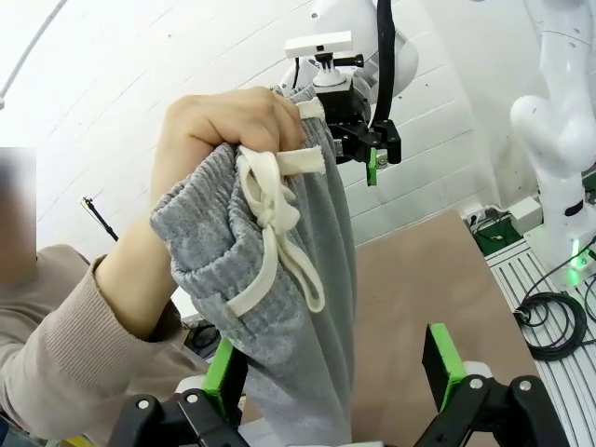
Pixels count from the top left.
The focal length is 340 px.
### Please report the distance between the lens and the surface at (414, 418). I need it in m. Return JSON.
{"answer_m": 0.47}

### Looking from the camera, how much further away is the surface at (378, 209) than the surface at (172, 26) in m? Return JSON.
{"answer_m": 0.41}

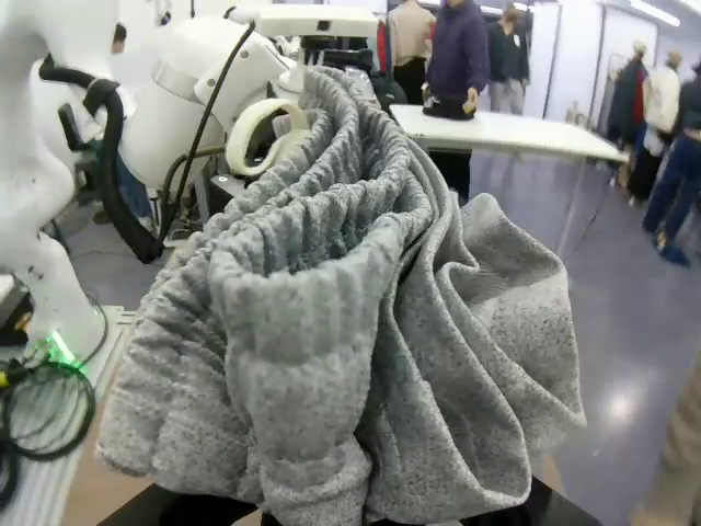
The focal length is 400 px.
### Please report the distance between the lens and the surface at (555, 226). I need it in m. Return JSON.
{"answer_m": 2.67}

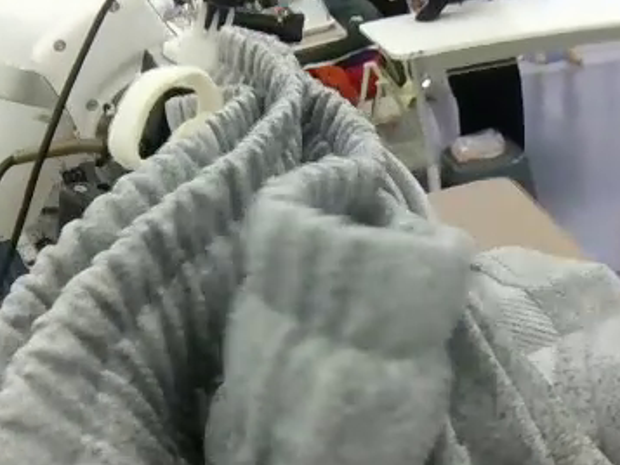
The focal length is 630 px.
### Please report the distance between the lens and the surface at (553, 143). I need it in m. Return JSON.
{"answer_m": 2.93}

